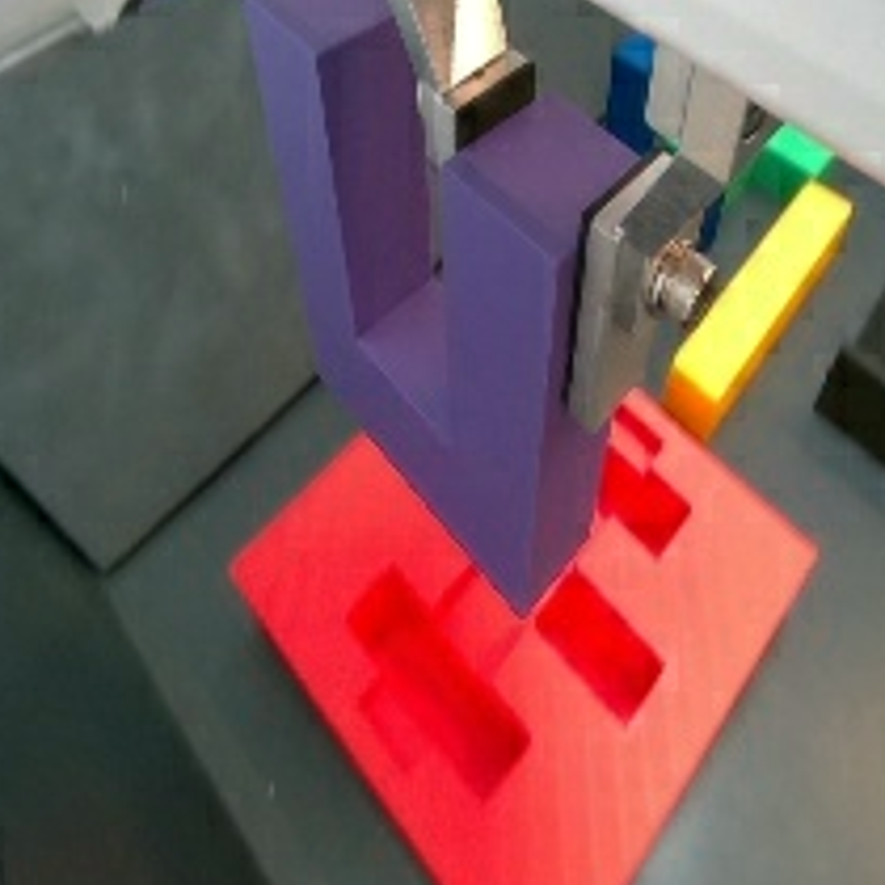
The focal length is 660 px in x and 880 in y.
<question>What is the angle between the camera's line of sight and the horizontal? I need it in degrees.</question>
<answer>53°.</answer>
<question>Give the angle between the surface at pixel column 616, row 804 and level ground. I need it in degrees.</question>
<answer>1°.</answer>
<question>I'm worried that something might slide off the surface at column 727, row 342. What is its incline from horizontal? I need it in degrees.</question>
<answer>0°.</answer>
